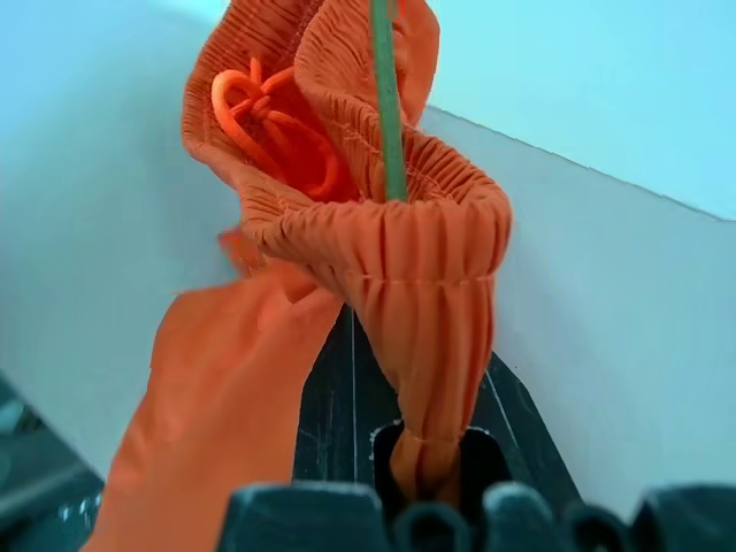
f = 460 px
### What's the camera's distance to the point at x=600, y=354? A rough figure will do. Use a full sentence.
Seen from the camera, the point at x=600, y=354 lies at a depth of 12 inches.

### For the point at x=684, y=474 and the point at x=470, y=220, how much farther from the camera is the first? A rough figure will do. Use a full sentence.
The depth gap between the point at x=470, y=220 and the farther point at x=684, y=474 is 7 inches.

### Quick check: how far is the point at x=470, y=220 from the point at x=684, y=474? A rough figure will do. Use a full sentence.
The estimated distance from the point at x=684, y=474 to the point at x=470, y=220 is 11 inches.

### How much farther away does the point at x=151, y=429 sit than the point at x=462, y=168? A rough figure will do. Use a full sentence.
How much farther the point at x=151, y=429 is than the point at x=462, y=168 from the camera: 7 inches.

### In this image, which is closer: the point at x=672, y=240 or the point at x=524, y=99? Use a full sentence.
Comparing the point at x=672, y=240 with the point at x=524, y=99, the nearer to the camera is the point at x=672, y=240.

